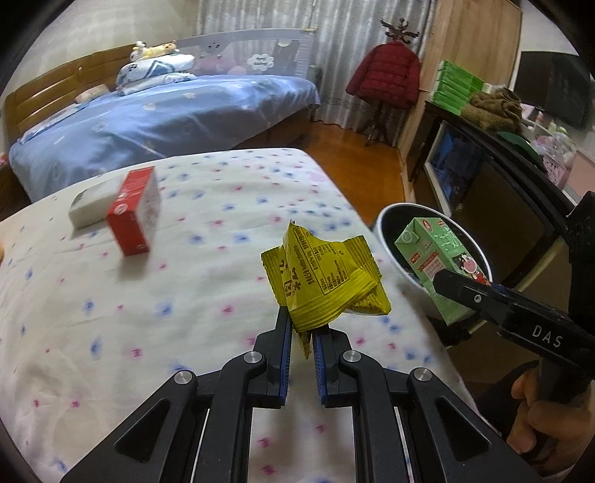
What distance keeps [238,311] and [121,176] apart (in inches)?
9.07

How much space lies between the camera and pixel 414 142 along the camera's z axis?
1.264 m

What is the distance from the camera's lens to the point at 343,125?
2074 mm

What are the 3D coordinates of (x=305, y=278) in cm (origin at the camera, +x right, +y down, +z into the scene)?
(0.2, 0.9, 10.5)

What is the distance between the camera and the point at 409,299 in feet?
0.644

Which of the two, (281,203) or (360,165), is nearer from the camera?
(281,203)

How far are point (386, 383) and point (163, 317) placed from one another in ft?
0.507

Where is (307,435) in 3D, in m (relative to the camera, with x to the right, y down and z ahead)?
(0.004, 0.106, 0.114)

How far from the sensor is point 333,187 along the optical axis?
29.7cm

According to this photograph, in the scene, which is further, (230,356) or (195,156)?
(195,156)

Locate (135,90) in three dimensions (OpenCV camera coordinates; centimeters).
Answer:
(-103.6, -105.7, 92.5)

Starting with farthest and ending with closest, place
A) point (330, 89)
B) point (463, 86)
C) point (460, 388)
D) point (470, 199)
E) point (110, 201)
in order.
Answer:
point (330, 89) → point (463, 86) → point (470, 199) → point (110, 201) → point (460, 388)

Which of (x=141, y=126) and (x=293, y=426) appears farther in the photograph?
(x=141, y=126)

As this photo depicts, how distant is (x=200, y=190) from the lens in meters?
0.255

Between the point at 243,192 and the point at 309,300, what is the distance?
19.7cm

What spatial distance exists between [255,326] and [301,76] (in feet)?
6.005

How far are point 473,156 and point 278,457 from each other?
0.843 metres

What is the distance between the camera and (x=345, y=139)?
192.5cm

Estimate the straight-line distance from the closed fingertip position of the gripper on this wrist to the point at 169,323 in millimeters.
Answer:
97

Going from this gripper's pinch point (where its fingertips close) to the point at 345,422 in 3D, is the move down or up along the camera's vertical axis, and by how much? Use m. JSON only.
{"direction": "down", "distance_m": 0.068}

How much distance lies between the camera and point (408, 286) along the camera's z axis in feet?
0.670

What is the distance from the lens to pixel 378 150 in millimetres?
1896

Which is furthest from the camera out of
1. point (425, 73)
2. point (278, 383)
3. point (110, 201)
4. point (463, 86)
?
point (425, 73)

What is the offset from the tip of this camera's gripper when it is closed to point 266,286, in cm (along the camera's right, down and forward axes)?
(-2.7, -1.3, 5.5)

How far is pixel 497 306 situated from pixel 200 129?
721mm

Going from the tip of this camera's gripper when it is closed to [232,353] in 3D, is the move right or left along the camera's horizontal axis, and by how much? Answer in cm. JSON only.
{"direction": "left", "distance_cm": 4.4}

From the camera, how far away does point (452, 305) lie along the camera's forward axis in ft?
0.492
